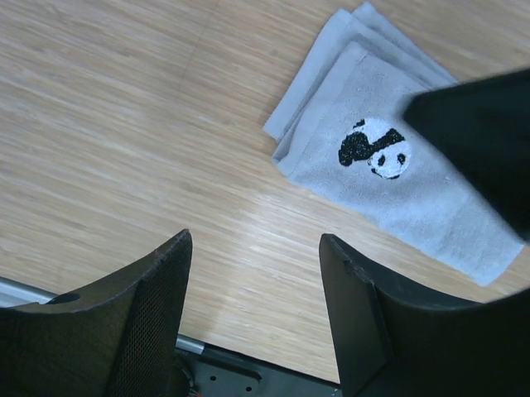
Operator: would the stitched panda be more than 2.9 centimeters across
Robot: yes
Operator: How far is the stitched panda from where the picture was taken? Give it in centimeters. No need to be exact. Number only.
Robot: 28
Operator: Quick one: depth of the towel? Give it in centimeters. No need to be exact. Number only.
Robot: 28
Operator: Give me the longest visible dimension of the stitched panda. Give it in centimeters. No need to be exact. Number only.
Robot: 6
